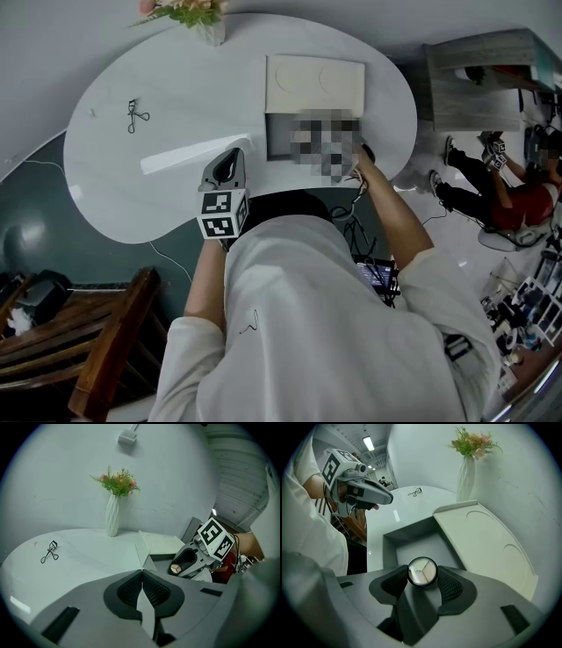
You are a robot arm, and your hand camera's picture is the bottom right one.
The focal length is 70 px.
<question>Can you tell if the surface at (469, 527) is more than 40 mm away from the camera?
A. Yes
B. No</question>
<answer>A.</answer>
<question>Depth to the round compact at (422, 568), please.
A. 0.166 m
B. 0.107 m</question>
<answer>B.</answer>
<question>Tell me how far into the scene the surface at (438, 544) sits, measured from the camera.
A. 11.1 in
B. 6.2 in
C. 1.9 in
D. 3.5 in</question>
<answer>B.</answer>
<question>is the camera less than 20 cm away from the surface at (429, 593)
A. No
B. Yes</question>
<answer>B.</answer>
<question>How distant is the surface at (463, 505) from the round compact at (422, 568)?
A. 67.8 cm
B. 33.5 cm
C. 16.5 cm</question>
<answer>C.</answer>
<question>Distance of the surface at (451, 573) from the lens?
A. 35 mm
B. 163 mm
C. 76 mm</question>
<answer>C.</answer>
